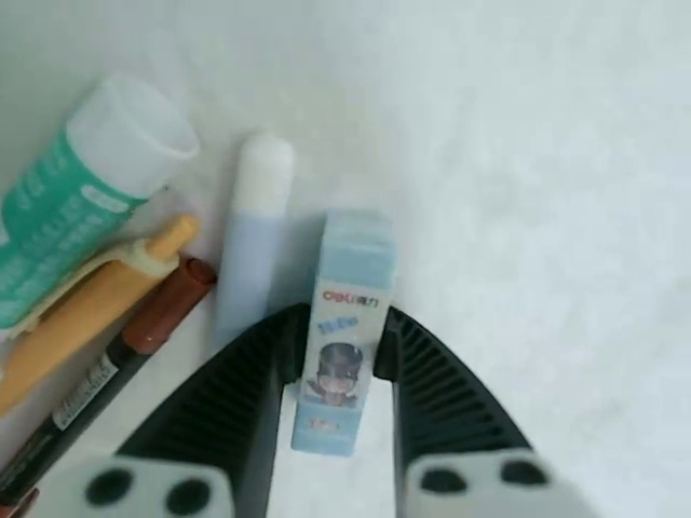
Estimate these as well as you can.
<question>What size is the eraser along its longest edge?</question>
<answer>66 mm</answer>
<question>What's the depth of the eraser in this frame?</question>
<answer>108 mm</answer>
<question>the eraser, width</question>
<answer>17 mm</answer>
